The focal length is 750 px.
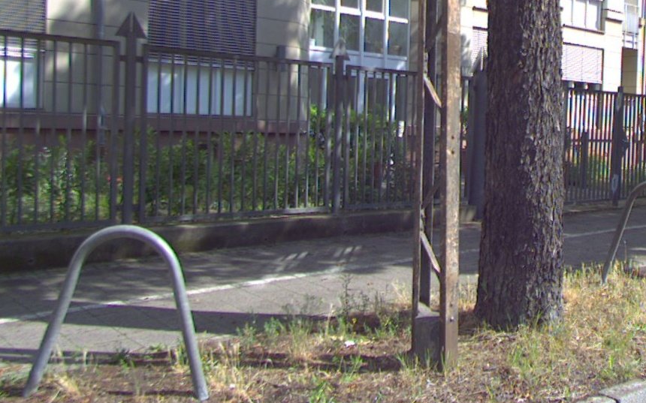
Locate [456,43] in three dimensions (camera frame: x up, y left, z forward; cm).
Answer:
(84, -73, 401)

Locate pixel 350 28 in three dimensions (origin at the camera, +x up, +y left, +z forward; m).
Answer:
(4.64, -0.78, 20.75)

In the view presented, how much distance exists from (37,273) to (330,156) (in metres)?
3.67

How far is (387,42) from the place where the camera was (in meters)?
17.4

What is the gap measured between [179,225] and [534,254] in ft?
12.1

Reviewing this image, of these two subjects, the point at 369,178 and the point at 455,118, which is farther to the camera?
the point at 369,178

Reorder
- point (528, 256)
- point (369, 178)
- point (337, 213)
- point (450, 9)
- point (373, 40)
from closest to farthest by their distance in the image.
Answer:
point (450, 9), point (528, 256), point (337, 213), point (369, 178), point (373, 40)

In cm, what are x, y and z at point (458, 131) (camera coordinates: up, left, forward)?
(37, -76, 409)

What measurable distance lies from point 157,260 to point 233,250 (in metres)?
0.78

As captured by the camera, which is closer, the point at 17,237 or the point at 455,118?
the point at 455,118

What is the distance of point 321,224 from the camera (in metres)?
8.79

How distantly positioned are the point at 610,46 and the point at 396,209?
15189mm

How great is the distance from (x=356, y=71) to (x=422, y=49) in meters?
12.9

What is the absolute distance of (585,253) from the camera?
26.2ft

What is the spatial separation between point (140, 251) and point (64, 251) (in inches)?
26.4

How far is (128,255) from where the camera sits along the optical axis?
297 inches

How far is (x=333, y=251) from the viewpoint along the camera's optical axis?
793cm

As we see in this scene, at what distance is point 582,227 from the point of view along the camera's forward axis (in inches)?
385

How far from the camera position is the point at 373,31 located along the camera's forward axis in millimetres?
19973

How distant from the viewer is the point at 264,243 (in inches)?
327

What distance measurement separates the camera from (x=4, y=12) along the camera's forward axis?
12416 mm

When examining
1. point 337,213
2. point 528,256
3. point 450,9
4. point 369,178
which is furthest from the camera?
point 369,178

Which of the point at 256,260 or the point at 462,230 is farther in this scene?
the point at 256,260
